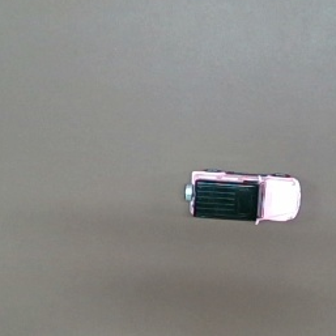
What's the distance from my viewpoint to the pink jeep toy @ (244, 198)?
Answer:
About 56.6 centimeters
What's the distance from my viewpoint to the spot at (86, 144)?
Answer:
About 60.5 centimeters
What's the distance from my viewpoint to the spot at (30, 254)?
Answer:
About 63.5 centimeters
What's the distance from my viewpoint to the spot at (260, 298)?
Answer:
About 61.1 centimeters
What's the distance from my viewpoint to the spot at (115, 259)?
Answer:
About 62.4 centimeters
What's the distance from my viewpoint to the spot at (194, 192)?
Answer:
About 57.2 centimeters
